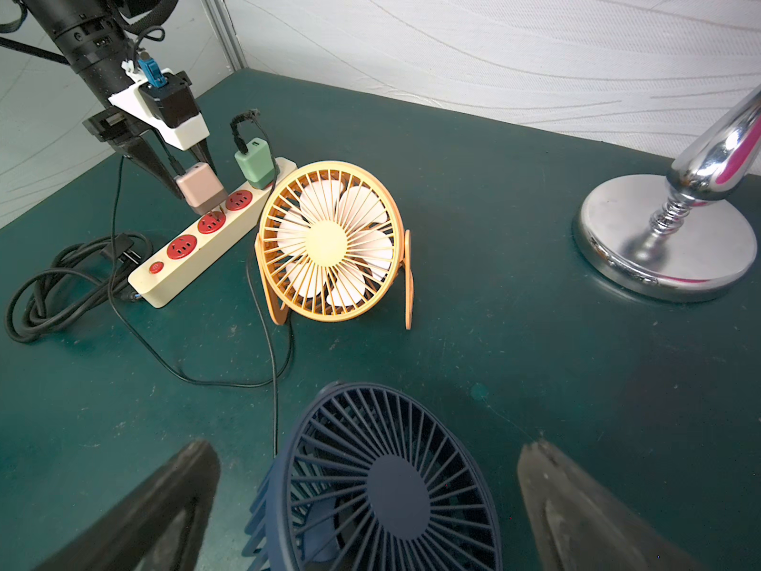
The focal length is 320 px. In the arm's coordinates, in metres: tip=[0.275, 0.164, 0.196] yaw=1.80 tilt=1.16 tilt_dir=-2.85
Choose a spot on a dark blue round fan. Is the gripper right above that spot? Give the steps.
Dark blue round fan: at (375, 496)
Where the gripper would land: (381, 504)
Gap right in the image ≈ -0.002 m
Gap up in the image ≈ 0.003 m
Image right, in the arm's axes = (cos(yaw), sin(yaw)) = (cos(1.80), sin(1.80)) = (-0.227, 0.974)
Image up, in the arm's axes = (-sin(yaw), cos(yaw)) = (-0.974, -0.227)
Move = gap right * image right + gap up * image up = -0.002 * (-0.227, 0.974) + 0.003 * (-0.974, -0.227) = (-0.002, -0.003) m
New position = tip + move = (0.275, 0.164) + (-0.002, -0.003) = (0.273, 0.161) m
Length of the move = sqrt((-0.002)^2 + (-0.003)^2) = 0.004 m
Lined up (within 0.02 m)? 0.004 < 0.02, so yes
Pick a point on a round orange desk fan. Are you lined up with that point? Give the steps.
Round orange desk fan: at (331, 246)
Where the gripper would land: (381, 504)
Gap right in the image ≈ -0.041 m
Gap up in the image ≈ 0.186 m
Image right, in the arm's axes = (cos(yaw), sin(yaw)) = (cos(1.80), sin(1.80)) = (-0.227, 0.974)
Image up, in the arm's axes = (-sin(yaw), cos(yaw)) = (-0.974, -0.227)
Move = gap right * image right + gap up * image up = -0.041 * (-0.227, 0.974) + 0.186 * (-0.974, -0.227) = (-0.172, -0.082) m
New position = tip + move = (0.275, 0.164) + (-0.172, -0.082) = (0.103, 0.082) m
Length of the move = sqrt((-0.172)^2 + (-0.082)^2) = 0.191 m
Lined up (within 0.02 m)? 0.191 >= 0.02, so no
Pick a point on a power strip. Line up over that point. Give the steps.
Power strip: at (188, 254)
Where the gripper would land: (381, 504)
Gap right in the image ≈ -0.233 m
Gap up in the image ≈ 0.246 m
Image right, in the arm's axes = (cos(yaw), sin(yaw)) = (cos(1.80), sin(1.80)) = (-0.227, 0.974)
Image up, in the arm's axes = (-sin(yaw), cos(yaw)) = (-0.974, -0.227)
Move = gap right * image right + gap up * image up = -0.233 * (-0.227, 0.974) + 0.246 * (-0.974, -0.227) = (-0.187, -0.283) m
New position = tip + move = (0.275, 0.164) + (-0.187, -0.283) = (0.088, -0.119) m
Length of the move = sqrt((-0.187)^2 + (-0.283)^2) = 0.339 m
Lined up to begin with (within 0.02 m)? 0.339 >= 0.02, so no
